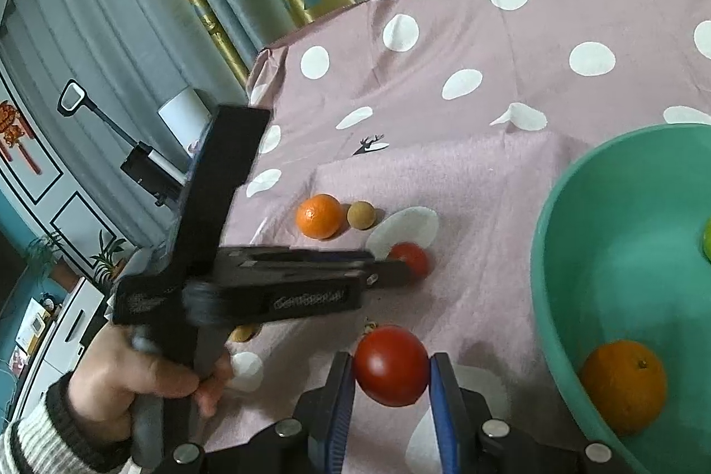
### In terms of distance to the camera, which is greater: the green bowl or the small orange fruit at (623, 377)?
green bowl

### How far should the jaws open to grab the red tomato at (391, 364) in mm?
26

